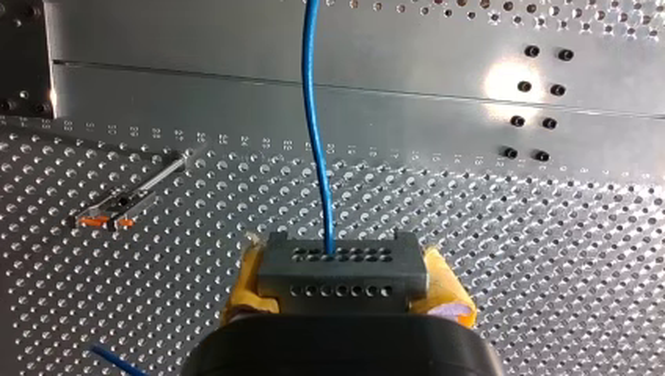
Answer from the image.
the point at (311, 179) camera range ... 18 in.
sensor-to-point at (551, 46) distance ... 16 in.
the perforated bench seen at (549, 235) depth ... 18 in.
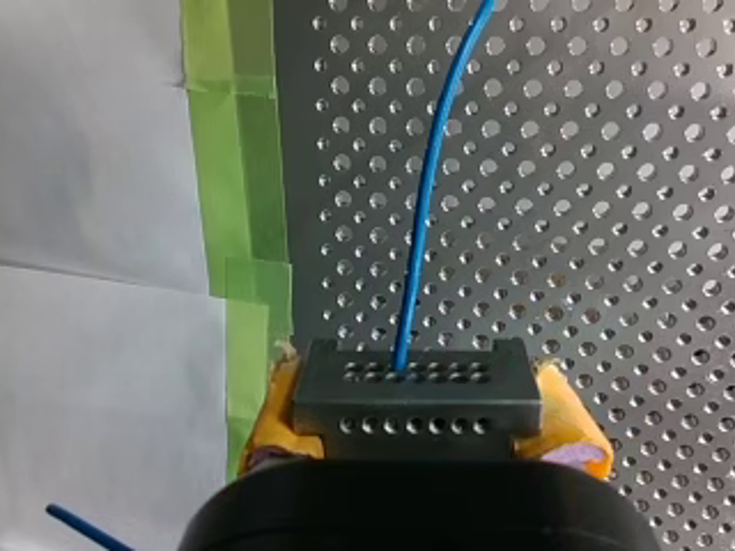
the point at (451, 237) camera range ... 15 in.
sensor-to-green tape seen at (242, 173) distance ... 16 in.
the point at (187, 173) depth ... 16 in.
